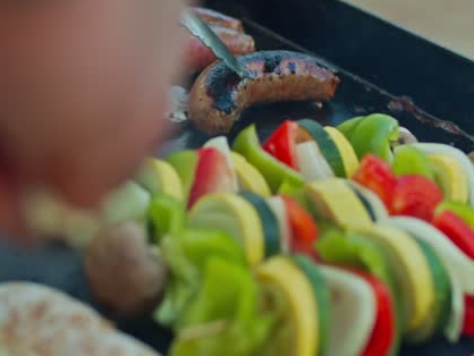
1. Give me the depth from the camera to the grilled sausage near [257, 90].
900 mm
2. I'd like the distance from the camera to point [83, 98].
393 mm
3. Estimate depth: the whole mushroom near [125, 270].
668 mm
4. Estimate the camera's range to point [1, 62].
391 mm
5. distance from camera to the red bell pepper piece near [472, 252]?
709 mm
